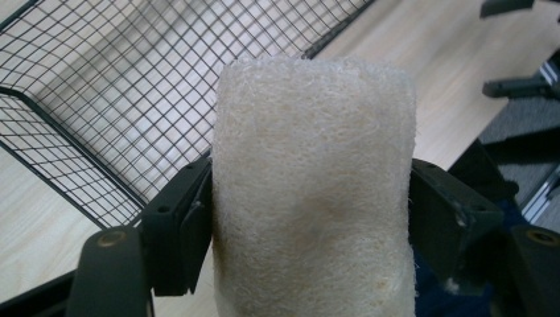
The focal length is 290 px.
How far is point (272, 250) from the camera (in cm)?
7.2
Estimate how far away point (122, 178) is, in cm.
26.2
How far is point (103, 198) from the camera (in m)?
0.261
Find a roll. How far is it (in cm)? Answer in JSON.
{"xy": [313, 192], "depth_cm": 6.9}
